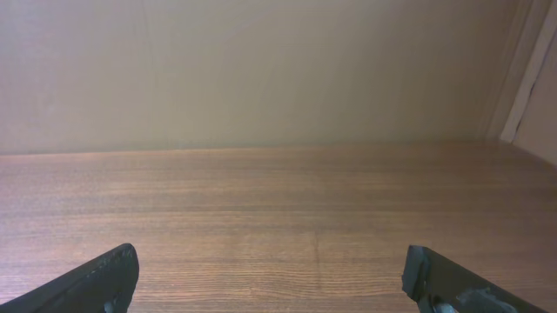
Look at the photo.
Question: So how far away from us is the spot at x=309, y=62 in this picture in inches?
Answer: Its depth is about 22.8 in.

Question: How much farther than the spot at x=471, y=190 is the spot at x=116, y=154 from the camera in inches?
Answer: The spot at x=116, y=154 sits 6.3 in further back.

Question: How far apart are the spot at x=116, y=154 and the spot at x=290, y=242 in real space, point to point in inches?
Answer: It comes to 18.4 in.

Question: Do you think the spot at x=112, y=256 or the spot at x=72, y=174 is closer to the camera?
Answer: That's the spot at x=112, y=256.

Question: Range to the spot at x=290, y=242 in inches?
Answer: Estimated at 14.4 in.

